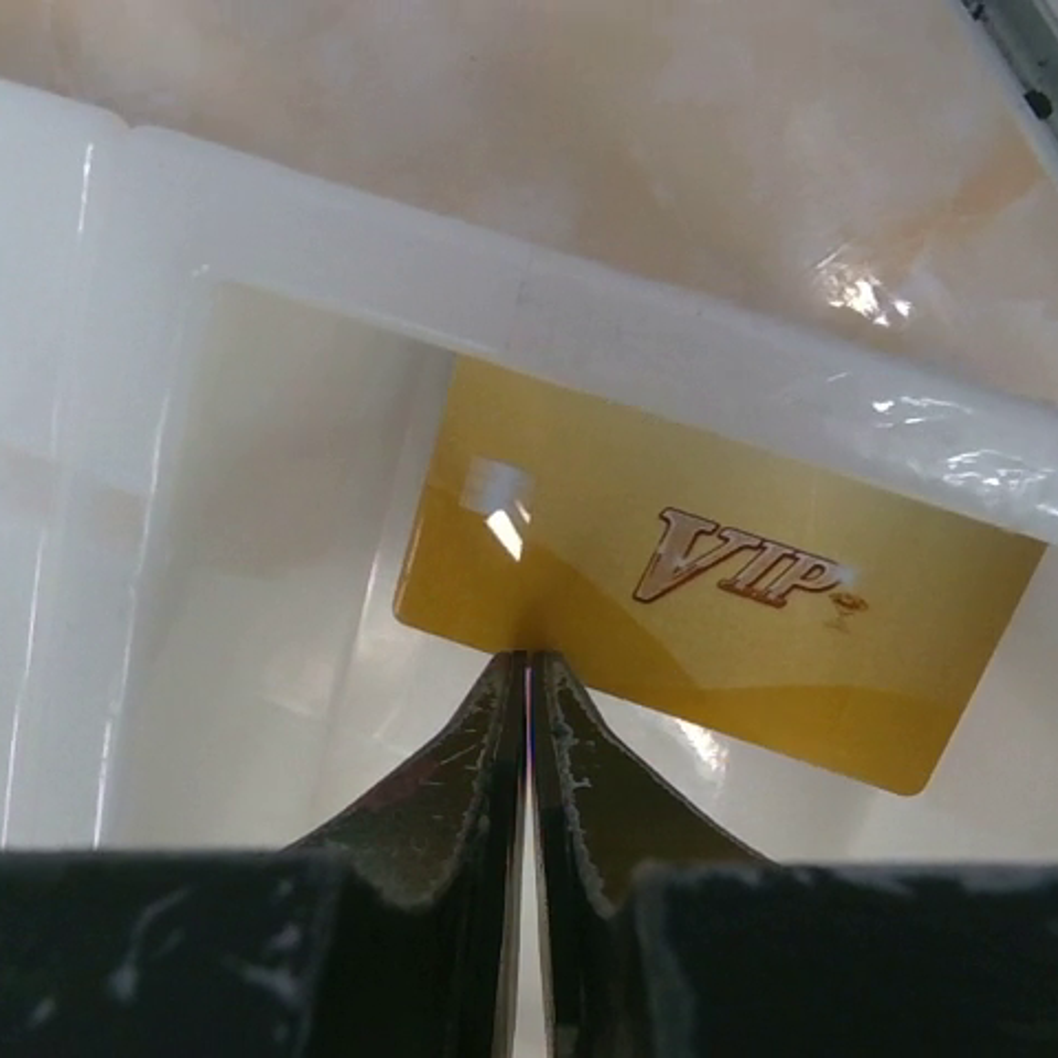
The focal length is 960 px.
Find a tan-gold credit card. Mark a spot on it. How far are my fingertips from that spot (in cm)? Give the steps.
Where the fingertips would meet: at (528, 667), depth ≈ 14.9 cm
Tan-gold credit card: at (757, 596), depth ≈ 13.6 cm
Forward = object depth − fingertip depth = 13.6 − 14.9 = -1.3 cm
Right of the fingertips ≈ 3.3 cm
Down from the fingertips ≈ -1.2 cm
Straight-line distance = √(forward² + right² + down²) = √((-1.3)² + 3.3² + (-1.2)²) = 3.7 cm
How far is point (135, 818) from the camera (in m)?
0.109
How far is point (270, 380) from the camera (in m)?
0.100
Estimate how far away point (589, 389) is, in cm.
7.9
